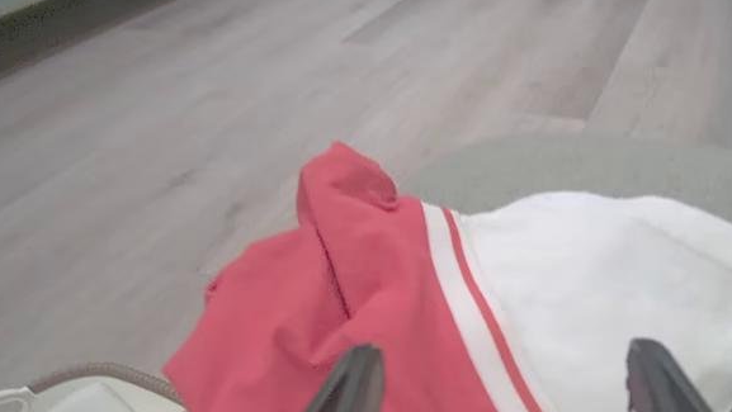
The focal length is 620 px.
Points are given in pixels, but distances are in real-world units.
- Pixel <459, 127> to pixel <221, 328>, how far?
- Around 108.7 centimeters, point to point.
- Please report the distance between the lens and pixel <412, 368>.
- Roughly 18.7 centimeters from the viewpoint.
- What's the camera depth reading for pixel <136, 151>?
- Looks like 139.3 centimeters.
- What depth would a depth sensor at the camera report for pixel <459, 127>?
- I'd say 125.8 centimeters.
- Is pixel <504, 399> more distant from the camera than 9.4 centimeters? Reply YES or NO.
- YES
